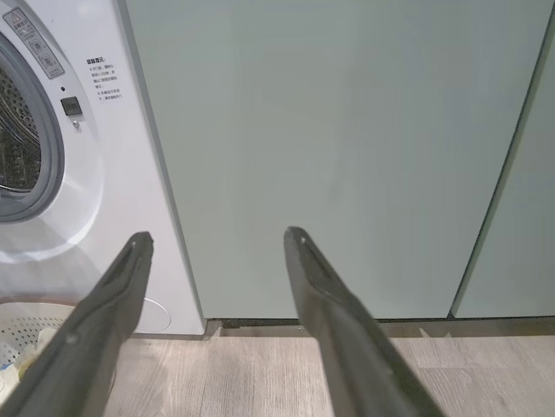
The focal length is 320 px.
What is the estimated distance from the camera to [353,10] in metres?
0.320

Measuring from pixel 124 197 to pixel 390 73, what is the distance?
1.194 ft

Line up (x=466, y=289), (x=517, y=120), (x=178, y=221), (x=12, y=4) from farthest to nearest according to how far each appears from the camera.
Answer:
(x=466, y=289) → (x=178, y=221) → (x=517, y=120) → (x=12, y=4)

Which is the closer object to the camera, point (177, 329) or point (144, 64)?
point (144, 64)

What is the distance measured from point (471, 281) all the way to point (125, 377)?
61.6 centimetres

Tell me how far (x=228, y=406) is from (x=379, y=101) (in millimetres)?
521

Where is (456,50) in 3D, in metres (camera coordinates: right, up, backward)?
(0.179, 0.159, -0.349)

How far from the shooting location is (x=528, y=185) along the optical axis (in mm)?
448

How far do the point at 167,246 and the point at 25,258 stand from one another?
27.3 cm

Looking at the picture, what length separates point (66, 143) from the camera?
1.299 feet

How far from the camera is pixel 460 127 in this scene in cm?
39.8

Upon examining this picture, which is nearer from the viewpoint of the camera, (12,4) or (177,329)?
(12,4)

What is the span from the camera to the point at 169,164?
0.402m

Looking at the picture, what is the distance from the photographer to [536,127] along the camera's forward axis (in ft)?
1.319

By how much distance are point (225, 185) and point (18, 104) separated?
0.997 feet

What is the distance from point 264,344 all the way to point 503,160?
1.606 ft

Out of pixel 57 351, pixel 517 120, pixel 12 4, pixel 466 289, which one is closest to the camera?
pixel 57 351

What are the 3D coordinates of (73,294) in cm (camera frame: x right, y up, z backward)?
(-37.5, -16.3, -54.4)

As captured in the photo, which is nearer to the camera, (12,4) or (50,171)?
(12,4)

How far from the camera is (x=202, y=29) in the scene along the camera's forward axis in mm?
316

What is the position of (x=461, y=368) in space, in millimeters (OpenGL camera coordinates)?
(317, -279, -618)

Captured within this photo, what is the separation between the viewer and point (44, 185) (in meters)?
0.430

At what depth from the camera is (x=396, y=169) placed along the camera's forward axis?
42.6 centimetres
